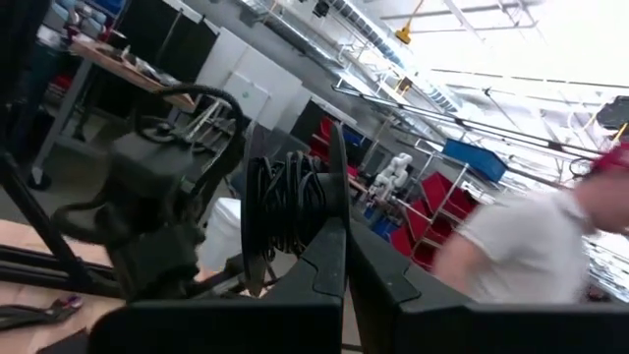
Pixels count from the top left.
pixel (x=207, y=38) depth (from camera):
3.9 m
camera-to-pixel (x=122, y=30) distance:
3.5 m
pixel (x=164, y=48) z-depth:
3.7 m
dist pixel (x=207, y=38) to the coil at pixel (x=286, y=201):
4.4 m
